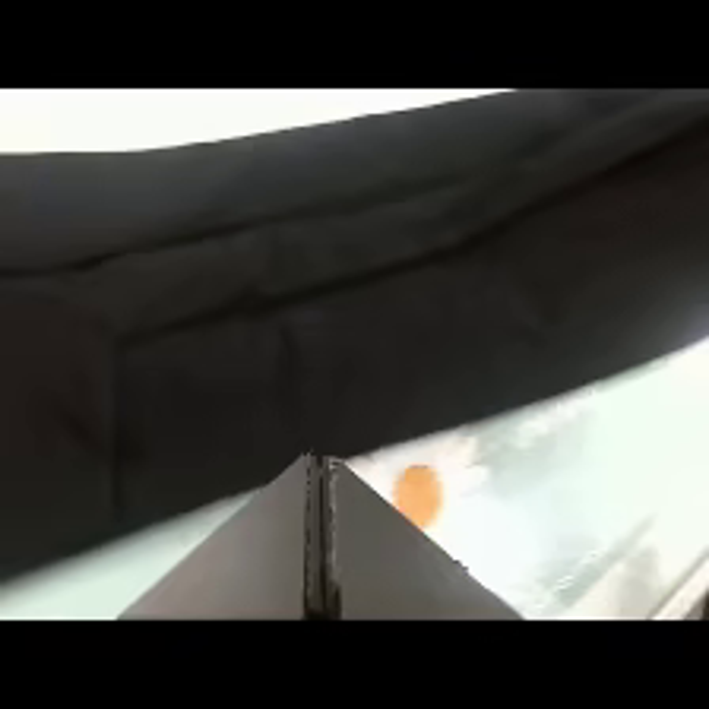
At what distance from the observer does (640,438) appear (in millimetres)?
578

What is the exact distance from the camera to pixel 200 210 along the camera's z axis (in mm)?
385

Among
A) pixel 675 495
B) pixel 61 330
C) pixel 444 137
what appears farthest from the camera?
pixel 675 495

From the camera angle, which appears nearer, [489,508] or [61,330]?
[61,330]

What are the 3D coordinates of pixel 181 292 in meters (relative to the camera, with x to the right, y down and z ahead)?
(-0.073, -0.037, 0.375)

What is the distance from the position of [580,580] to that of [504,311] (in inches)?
7.90

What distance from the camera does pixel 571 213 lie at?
1.623ft

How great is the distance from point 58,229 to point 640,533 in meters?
0.46

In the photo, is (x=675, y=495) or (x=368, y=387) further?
(x=675, y=495)

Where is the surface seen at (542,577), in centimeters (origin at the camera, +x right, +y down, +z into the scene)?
(14.2, 14.0, 50.6)

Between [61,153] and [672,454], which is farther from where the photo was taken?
[672,454]

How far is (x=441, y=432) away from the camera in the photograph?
465 millimetres

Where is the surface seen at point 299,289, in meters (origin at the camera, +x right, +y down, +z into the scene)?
(-0.017, -0.042, 0.407)

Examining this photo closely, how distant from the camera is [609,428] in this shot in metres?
0.56

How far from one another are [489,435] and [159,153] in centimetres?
26.5

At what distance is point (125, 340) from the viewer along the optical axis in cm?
35.8

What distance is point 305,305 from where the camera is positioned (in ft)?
1.34

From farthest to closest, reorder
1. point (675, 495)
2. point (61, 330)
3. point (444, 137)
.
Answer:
point (675, 495)
point (444, 137)
point (61, 330)

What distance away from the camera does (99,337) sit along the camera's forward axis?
0.35 metres

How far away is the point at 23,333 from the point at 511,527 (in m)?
0.32

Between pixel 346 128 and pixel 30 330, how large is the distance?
0.692ft

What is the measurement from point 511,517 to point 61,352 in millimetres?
302

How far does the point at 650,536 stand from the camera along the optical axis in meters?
0.57
